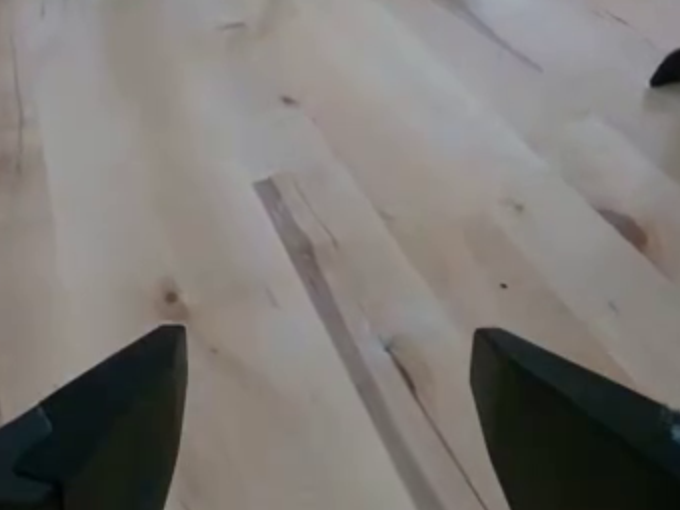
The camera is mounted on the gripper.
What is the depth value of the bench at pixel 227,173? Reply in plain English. The distance from the camera to the bench at pixel 227,173 is 30.0cm.
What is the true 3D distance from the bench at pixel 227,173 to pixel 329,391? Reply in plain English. The vector from the bench at pixel 227,173 to pixel 329,391 has a length of 12.6cm.
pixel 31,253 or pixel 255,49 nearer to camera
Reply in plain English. Of the two, pixel 31,253 and pixel 255,49, the one nearest the camera is pixel 31,253.
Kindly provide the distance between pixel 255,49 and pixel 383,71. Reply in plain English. distance from pixel 255,49 to pixel 383,71 is roughly 7.9cm
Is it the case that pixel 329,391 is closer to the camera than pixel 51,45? Yep.
